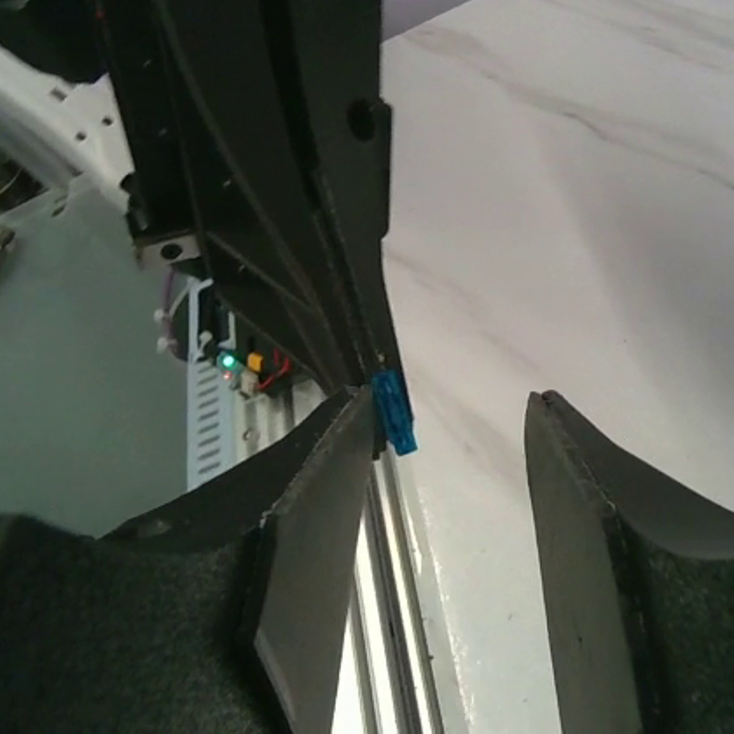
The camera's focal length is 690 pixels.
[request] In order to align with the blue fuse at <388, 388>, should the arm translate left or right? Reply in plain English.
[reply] In the photo, the blue fuse at <388, 388> is found to the left of the gripper.
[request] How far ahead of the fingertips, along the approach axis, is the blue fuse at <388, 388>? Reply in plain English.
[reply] Measured along the approach axis, the fingertips are short of the blue fuse at <388, 388> by 9mm.
